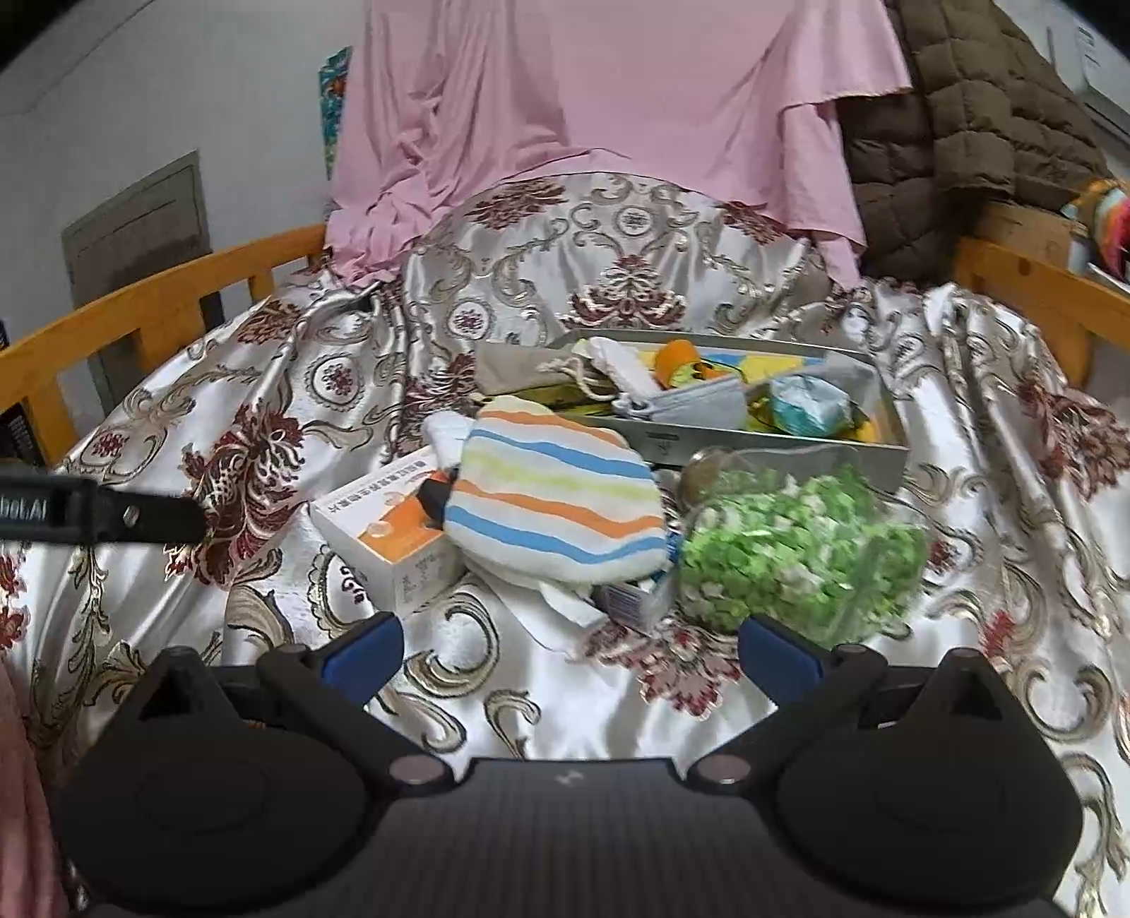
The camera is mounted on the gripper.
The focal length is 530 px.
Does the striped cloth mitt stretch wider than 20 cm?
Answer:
no
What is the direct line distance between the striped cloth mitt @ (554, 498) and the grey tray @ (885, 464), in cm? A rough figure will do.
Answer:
about 23 cm
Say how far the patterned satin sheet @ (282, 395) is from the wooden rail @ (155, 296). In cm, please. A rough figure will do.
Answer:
about 31 cm
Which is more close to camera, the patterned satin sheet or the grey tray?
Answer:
the grey tray
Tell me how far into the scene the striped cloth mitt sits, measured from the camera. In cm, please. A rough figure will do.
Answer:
about 28 cm
